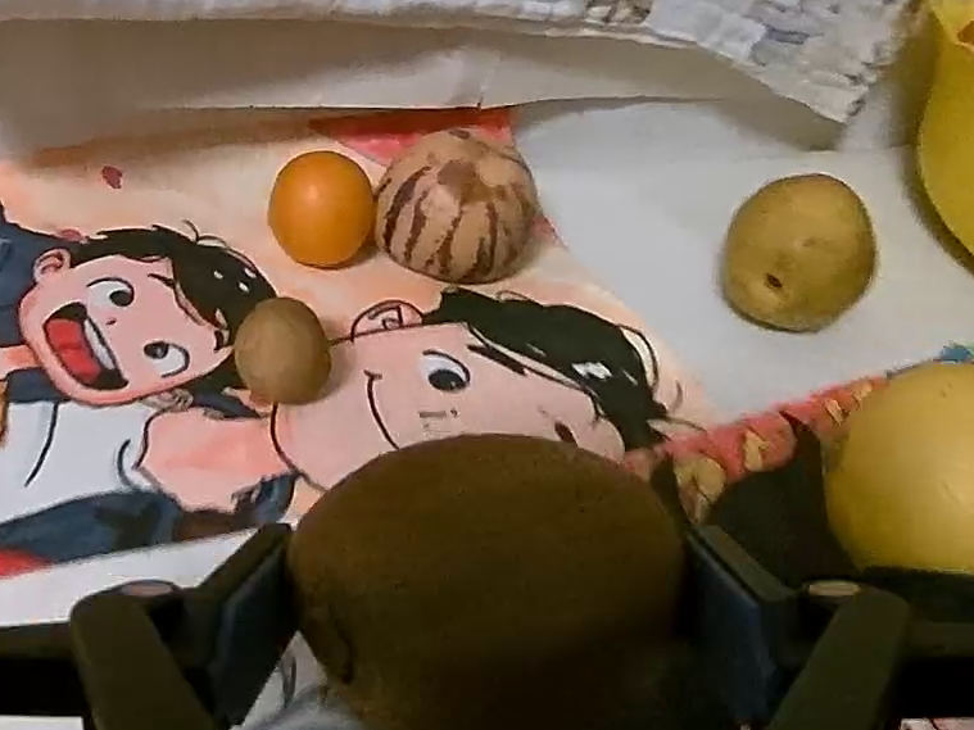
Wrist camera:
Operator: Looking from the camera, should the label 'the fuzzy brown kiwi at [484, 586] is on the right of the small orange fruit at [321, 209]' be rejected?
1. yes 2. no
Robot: 2.
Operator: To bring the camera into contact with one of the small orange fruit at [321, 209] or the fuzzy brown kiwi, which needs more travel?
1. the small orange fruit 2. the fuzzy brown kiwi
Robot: 1.
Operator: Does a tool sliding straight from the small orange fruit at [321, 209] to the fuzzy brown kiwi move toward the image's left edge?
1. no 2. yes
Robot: 1.
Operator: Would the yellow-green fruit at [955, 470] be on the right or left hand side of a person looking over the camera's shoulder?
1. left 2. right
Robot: 2.
